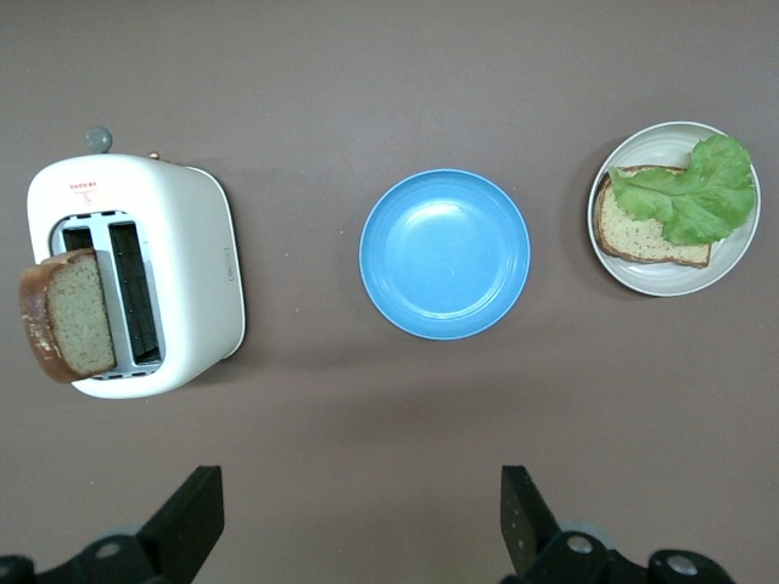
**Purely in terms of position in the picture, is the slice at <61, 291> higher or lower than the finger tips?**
Higher.

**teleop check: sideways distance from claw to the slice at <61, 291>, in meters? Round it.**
0.25 meters to the left.

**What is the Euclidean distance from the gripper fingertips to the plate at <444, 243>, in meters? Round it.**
0.43 meters.

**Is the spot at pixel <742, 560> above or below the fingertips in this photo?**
Below.

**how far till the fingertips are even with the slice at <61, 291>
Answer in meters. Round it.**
0.21 meters.

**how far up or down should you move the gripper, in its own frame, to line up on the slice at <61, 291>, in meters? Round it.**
0.05 meters up.

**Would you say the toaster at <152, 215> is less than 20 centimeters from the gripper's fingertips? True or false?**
False.

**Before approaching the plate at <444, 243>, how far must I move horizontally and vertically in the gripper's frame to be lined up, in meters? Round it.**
0.07 meters to the right and 0.09 meters up.

